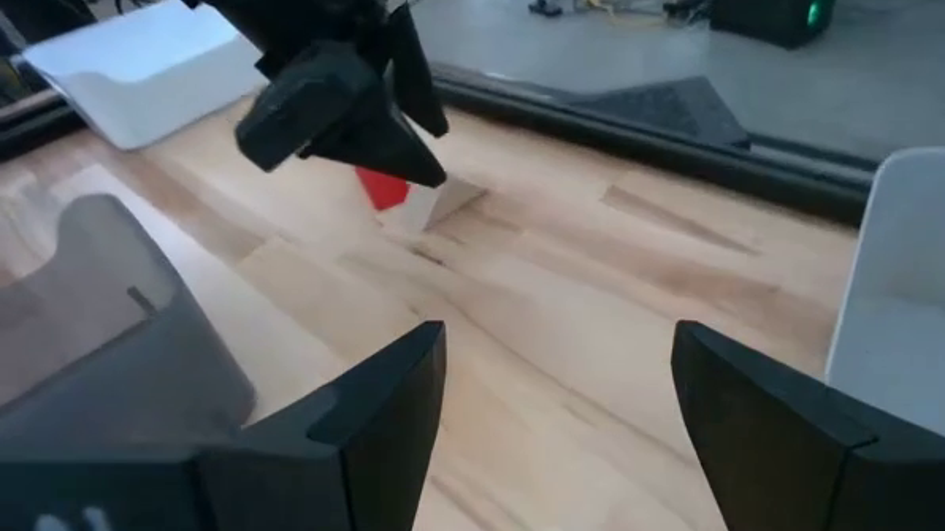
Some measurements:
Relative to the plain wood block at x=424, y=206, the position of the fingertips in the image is lower.
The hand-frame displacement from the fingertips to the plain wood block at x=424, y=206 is 75 millimetres left, 39 millimetres down and 257 millimetres forward.
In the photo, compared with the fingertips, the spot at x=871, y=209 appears higher.
